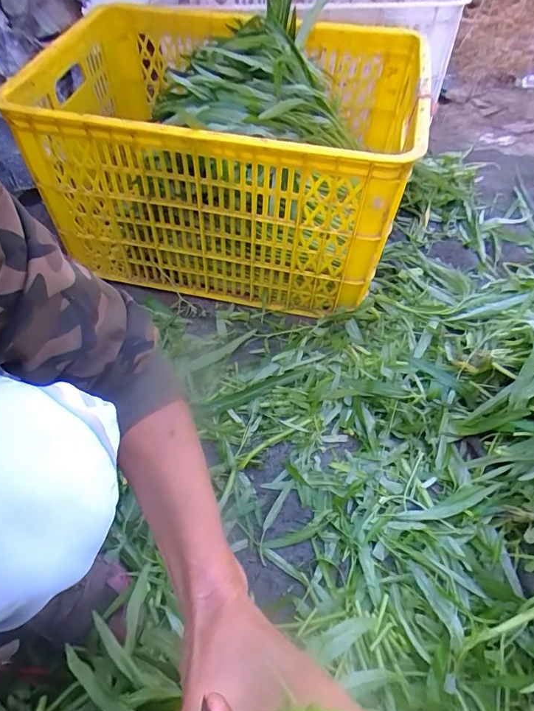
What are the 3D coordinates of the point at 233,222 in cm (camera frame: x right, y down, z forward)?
(-5.4, -20.7, 68.0)

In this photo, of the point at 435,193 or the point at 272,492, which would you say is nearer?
the point at 272,492

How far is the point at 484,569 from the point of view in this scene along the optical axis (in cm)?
51.7

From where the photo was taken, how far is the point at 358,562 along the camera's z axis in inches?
20.70

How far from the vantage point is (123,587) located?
472 mm

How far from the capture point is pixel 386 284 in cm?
83.2

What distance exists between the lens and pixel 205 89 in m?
0.71

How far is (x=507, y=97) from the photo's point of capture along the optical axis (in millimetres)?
1324

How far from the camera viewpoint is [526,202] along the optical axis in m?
1.00

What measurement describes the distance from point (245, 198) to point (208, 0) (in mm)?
617

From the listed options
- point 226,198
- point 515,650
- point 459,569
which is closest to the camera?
point 515,650

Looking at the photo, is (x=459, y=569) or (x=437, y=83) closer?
(x=459, y=569)

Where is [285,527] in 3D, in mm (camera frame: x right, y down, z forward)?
(25, 232, 557)

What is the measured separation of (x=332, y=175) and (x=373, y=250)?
0.442 feet

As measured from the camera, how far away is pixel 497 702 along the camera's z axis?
42.7 cm

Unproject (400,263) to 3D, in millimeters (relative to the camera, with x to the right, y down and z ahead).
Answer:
(260, -177, 862)

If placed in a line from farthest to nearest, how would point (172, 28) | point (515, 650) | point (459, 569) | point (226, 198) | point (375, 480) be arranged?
point (172, 28) > point (226, 198) > point (375, 480) > point (459, 569) > point (515, 650)

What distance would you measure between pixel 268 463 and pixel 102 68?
840mm

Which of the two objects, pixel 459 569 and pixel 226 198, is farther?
pixel 226 198

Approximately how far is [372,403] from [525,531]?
0.25 metres

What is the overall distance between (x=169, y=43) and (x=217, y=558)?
3.194 ft

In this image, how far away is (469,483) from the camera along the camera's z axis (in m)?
0.58

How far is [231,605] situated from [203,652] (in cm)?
3.1
